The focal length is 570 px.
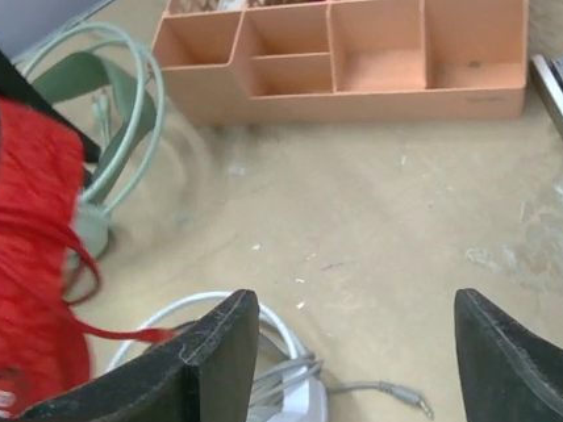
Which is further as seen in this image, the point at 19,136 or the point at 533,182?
the point at 533,182

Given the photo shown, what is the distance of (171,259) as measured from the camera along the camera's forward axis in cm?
54.0

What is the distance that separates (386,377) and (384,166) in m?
0.188

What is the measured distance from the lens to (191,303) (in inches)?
19.58

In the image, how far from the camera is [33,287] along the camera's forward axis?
0.203m

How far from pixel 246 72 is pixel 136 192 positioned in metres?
0.166

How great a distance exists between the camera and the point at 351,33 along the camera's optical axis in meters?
0.517

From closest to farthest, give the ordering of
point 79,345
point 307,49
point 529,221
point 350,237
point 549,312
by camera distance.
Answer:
point 79,345 → point 549,312 → point 529,221 → point 350,237 → point 307,49

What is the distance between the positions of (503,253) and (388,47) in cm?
21.8

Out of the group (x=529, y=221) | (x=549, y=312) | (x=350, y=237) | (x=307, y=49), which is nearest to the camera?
(x=549, y=312)

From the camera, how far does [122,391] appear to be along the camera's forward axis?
3.34 inches

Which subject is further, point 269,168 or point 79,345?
point 269,168

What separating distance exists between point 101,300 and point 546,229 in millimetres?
396

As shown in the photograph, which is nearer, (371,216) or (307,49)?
(371,216)

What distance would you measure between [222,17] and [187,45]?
0.193 feet

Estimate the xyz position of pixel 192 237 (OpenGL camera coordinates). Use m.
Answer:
(-0.080, -0.025, -0.543)

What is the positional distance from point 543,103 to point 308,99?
20.9 centimetres

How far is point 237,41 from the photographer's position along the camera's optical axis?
51.3cm

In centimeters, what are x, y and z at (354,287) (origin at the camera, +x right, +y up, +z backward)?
(6.1, -6.3, -46.6)

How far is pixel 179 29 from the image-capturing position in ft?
1.847

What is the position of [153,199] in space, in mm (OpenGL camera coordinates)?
(-122, 11, -580)

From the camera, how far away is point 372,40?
520mm

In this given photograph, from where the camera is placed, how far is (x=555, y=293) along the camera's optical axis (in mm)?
407
